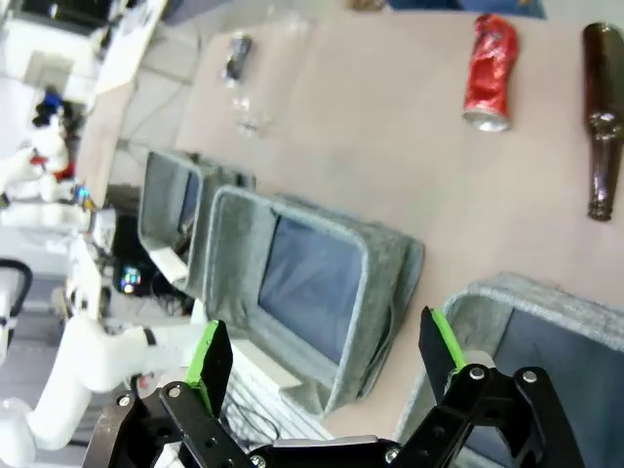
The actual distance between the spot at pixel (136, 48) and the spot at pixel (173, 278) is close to 1.5 metres.
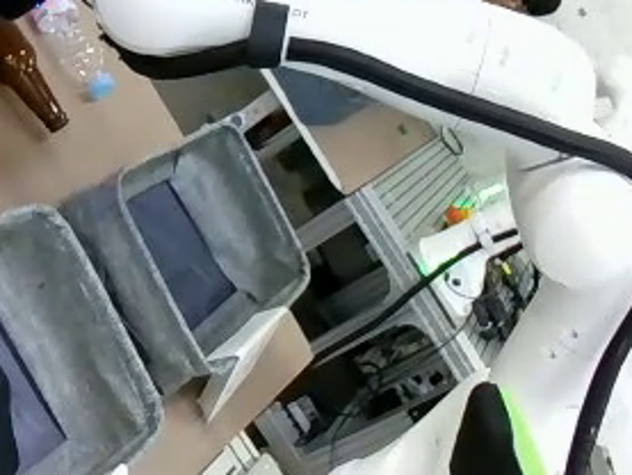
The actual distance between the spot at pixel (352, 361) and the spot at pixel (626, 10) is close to 1.7 metres.
